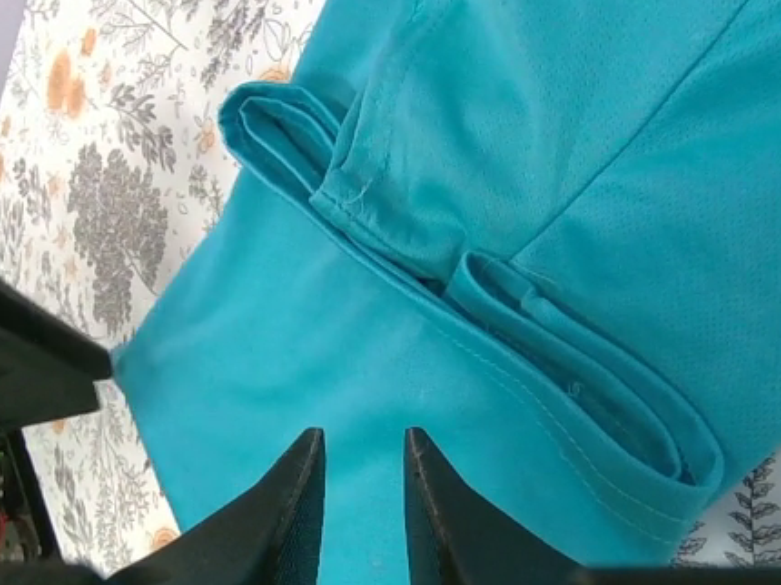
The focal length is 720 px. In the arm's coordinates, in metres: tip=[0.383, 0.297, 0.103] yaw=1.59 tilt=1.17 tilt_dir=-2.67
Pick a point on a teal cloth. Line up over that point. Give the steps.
Teal cloth: at (589, 206)
Where the gripper would land: (554, 436)
Error right in the image: about 0.011 m
Error up in the image: about 0.064 m
Image right, in the arm's axes = (cos(yaw), sin(yaw)) = (cos(1.59), sin(1.59)) = (-0.019, 1.000)
Image up, in the arm's axes = (-sin(yaw), cos(yaw)) = (-1.000, -0.019)
Move = error right * image right + error up * image up = 0.011 * (-0.019, 1.000) + 0.064 * (-1.000, -0.019) = (-0.064, 0.010) m
Goal = tip + move = (0.383, 0.297) + (-0.064, 0.010) = (0.319, 0.307) m
Length of the move = sqrt((-0.064)^2 + 0.010^2) = 0.065 m
Lined up already (within 0.02 m)? 0.065 >= 0.02, so no
